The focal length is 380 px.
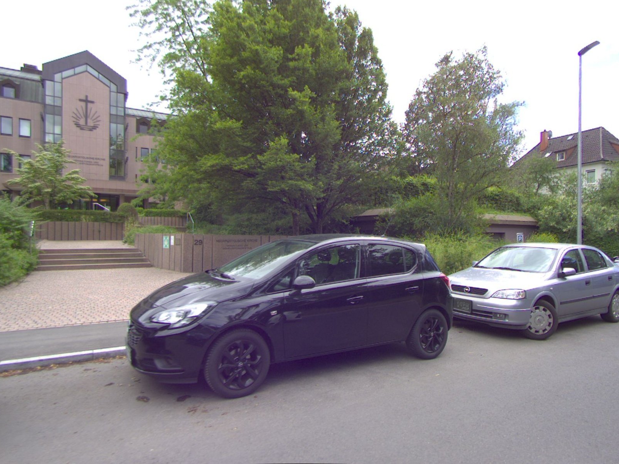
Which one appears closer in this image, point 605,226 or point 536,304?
point 536,304

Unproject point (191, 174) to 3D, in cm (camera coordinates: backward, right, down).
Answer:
(-1313, -410, -192)

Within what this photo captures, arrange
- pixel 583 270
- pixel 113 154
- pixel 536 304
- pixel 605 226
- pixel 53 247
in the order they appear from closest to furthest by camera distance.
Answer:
pixel 536 304, pixel 583 270, pixel 53 247, pixel 605 226, pixel 113 154

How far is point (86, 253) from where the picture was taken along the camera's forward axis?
13.2 meters

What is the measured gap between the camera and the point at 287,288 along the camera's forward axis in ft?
12.3

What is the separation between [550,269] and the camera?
6269 millimetres

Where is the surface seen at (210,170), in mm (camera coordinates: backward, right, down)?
(-14532, -3804, -2275)

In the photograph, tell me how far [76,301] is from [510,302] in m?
7.25

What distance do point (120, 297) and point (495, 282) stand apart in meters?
6.62

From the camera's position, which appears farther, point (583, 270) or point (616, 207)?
point (616, 207)

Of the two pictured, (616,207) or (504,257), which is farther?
(616,207)

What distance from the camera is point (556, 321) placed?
6655mm

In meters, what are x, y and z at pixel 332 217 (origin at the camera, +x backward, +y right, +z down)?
(-24.56, 1.48, -0.92)

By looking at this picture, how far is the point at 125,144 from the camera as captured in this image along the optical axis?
145ft

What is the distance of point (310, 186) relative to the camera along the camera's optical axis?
1329cm

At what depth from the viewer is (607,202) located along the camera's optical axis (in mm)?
27935

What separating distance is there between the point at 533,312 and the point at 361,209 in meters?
18.5

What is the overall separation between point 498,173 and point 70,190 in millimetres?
21483

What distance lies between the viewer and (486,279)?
6.06 metres

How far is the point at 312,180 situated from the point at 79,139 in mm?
35097

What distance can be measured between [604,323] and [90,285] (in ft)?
33.6

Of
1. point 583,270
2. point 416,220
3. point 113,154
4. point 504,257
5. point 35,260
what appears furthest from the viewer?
point 113,154

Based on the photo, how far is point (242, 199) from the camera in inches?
587
